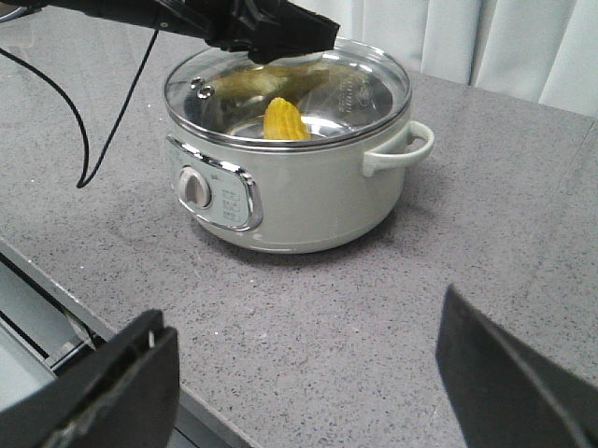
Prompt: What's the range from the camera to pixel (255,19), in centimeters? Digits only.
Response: 37.6

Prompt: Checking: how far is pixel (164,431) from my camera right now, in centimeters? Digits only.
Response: 10.7

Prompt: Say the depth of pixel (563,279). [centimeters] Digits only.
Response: 43.4

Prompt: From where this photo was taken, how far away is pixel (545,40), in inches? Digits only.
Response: 25.8

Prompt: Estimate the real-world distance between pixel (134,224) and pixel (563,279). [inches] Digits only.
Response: 17.2

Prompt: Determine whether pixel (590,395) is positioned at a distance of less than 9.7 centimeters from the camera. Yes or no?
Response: Yes.

